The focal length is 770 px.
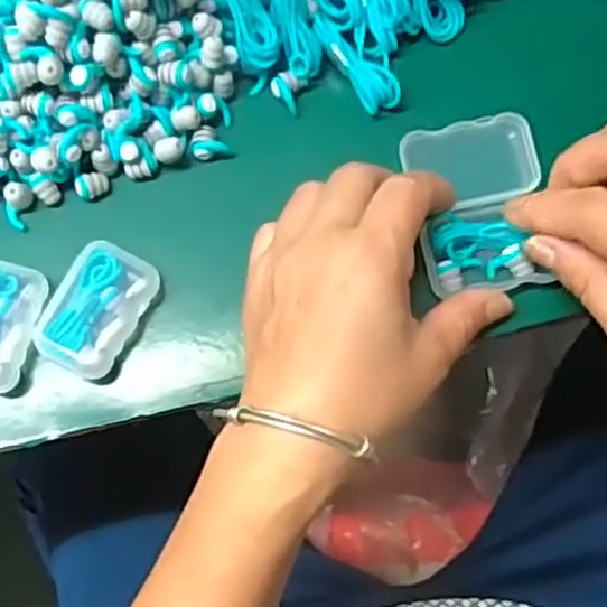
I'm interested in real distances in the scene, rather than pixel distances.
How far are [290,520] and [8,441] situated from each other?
129mm

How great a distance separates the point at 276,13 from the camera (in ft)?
1.136

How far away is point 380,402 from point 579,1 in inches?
9.02

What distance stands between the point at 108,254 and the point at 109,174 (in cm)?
4.0

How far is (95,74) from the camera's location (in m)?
0.326

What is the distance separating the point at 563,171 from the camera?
0.311 meters

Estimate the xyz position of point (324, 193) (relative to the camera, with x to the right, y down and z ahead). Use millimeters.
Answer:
(7, -42, 311)

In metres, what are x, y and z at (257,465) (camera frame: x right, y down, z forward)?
(-0.017, 0.059, 0.271)

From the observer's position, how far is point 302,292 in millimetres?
284

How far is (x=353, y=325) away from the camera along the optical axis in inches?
10.73

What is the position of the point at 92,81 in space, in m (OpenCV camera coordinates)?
(-0.090, -0.092, 0.326)

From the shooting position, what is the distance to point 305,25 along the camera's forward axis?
0.347 metres

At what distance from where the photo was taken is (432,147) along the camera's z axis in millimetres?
349

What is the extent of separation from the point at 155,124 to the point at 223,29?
50 mm

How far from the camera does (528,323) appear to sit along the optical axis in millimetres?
339

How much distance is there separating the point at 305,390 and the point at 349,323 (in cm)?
2.8

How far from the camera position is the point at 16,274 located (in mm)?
318
